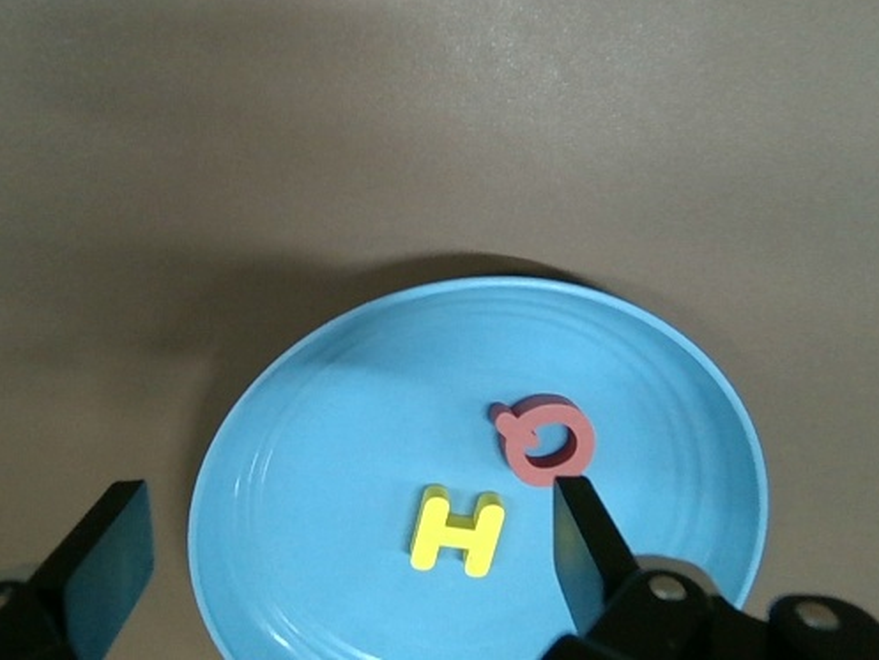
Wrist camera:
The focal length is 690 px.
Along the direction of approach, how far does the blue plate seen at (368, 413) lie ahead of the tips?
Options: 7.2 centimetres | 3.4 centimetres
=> 7.2 centimetres
